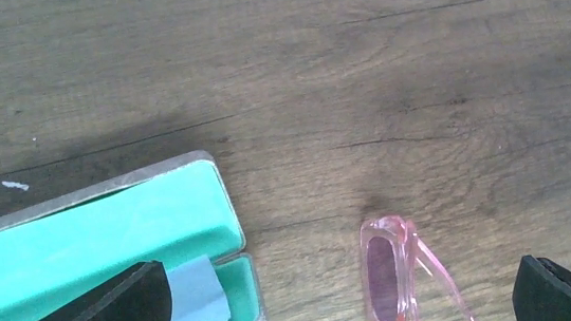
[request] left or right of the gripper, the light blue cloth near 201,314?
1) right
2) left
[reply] 2)
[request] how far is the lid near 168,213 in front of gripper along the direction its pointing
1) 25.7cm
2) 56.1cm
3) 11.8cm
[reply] 3)
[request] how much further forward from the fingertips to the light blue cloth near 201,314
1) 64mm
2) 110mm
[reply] 1)
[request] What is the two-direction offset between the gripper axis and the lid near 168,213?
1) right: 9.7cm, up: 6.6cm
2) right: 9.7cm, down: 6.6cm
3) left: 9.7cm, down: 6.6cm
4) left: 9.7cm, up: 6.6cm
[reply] 3)
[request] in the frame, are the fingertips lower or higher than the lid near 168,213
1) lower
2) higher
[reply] 1)
